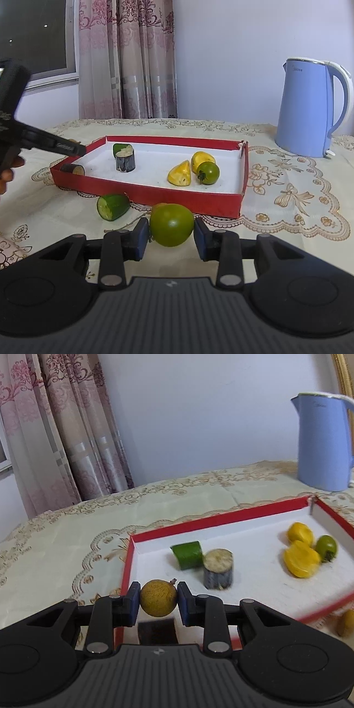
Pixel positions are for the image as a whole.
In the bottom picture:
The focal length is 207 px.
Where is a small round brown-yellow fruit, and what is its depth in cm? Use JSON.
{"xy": [158, 597], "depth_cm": 13.0}
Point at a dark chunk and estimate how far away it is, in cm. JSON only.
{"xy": [156, 631], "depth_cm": 16.2}
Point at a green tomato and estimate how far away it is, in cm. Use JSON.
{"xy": [326, 547], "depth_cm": 19.0}
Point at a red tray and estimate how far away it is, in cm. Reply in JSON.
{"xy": [215, 516], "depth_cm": 29.7}
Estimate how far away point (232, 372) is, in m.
0.784
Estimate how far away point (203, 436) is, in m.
1.048
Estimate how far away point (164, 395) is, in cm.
96.8
